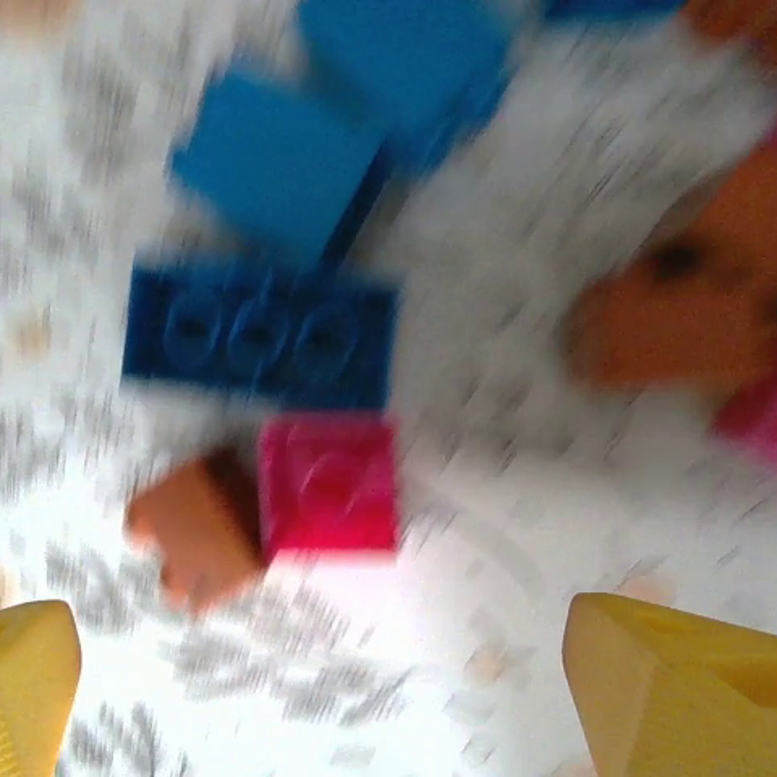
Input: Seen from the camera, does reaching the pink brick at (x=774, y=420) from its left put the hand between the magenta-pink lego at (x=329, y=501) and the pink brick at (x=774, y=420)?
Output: yes
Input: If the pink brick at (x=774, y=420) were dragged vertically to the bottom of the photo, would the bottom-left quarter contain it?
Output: no
